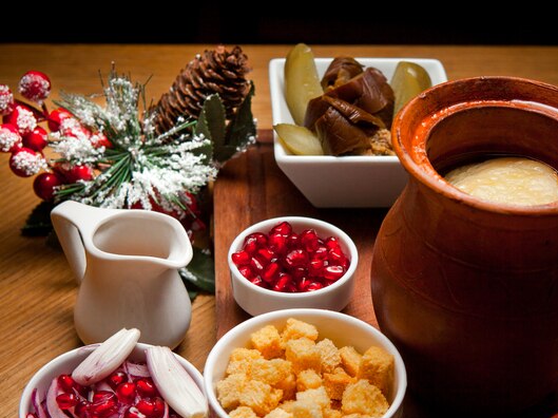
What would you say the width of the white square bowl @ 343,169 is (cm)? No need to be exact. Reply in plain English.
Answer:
The true width of the white square bowl @ 343,169 is 10cm.
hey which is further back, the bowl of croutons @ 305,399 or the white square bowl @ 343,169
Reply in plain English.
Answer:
Looking at the bowl of croutons @ 305,399 and the white square bowl @ 343,169, the one further back is the white square bowl.
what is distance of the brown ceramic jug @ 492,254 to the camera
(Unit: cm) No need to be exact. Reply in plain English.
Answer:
The camera is separated from the brown ceramic jug @ 492,254 by 71cm.
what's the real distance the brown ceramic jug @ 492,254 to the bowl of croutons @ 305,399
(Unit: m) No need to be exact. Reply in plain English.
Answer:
The brown ceramic jug @ 492,254 and the bowl of croutons @ 305,399 are 0.12m apart.
